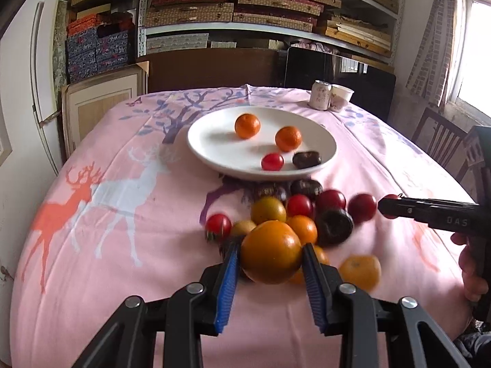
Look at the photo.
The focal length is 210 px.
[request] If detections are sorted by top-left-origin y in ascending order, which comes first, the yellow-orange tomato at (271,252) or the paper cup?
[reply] the paper cup
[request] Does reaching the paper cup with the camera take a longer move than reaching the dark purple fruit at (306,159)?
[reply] yes
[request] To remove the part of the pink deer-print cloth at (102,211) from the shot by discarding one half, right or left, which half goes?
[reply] left
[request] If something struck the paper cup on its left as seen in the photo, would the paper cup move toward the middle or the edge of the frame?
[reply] the edge
